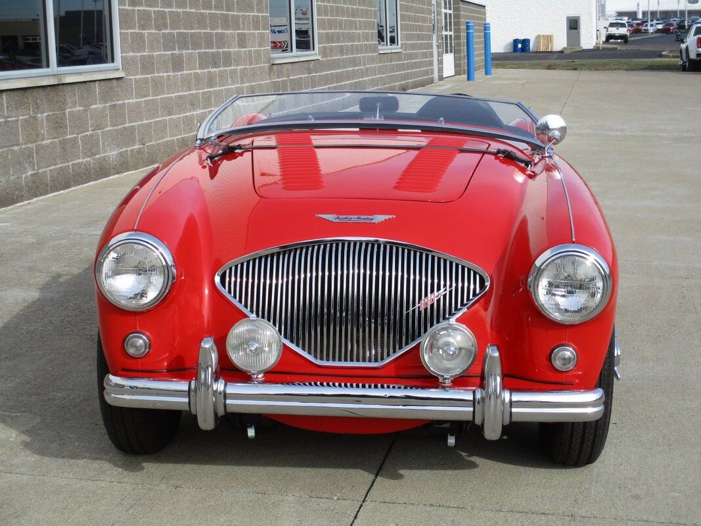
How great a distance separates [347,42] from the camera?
16422 mm

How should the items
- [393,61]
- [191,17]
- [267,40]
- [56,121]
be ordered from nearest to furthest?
[56,121]
[191,17]
[267,40]
[393,61]

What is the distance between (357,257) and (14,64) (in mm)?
5947

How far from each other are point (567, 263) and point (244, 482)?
1.28 metres

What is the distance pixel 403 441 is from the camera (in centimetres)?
326

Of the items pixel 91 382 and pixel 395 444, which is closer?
pixel 395 444

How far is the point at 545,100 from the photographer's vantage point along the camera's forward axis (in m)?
18.1

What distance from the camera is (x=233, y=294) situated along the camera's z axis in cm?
285

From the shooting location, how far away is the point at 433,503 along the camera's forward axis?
2.81 m

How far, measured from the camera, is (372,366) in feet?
9.08

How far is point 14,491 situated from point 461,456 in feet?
5.00

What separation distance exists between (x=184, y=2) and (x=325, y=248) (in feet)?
26.9

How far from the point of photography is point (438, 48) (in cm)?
2472

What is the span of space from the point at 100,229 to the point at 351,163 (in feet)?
12.6

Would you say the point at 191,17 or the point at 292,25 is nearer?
the point at 191,17

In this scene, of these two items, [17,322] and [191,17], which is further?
[191,17]

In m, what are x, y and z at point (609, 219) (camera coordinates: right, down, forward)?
(2.12, -0.36, 7.19)

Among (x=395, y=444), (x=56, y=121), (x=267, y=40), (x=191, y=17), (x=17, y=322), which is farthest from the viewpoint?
(x=267, y=40)

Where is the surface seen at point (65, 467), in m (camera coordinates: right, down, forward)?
(-1.00, 0.71, 3.06)

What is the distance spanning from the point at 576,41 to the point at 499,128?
5774cm

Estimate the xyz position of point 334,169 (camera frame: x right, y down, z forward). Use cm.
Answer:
(-6, -35, 331)

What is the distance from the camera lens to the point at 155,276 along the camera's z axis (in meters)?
2.82

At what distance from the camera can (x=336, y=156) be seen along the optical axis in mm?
3482
